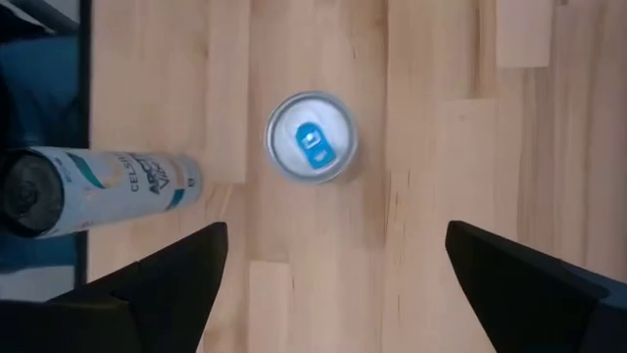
forward reach from fingertips to the can at pixel <72, 190> - 3.1 inches
the can at pixel <72, 190> L/R of the jaws - left
